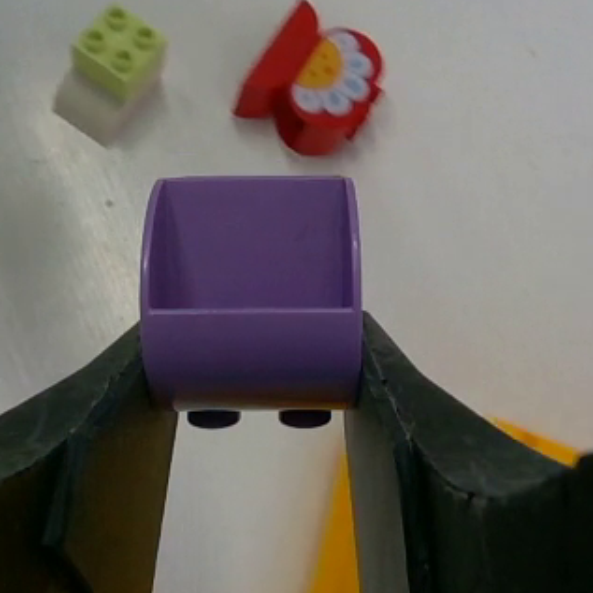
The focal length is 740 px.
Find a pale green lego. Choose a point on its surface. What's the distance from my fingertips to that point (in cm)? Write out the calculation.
Where the fingertips would meet: at (261, 325), depth ≈ 14.9 cm
Pale green lego: at (120, 49), depth ≈ 33.1 cm
Forward = object depth - fingertip depth = 33.1 - 14.9 = 18.2 cm
Right of the fingertips ≈ -7.0 cm
Down from the fingertips ≈ -10.2 cm
Distance = sqrt(forward^2 + right^2 + down^2) = sqrt(18.2^2 + (-7.0)^2 + (-10.2)^2) = 22.0 cm
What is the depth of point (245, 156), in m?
0.38
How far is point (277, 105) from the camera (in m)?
0.37
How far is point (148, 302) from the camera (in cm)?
11.3
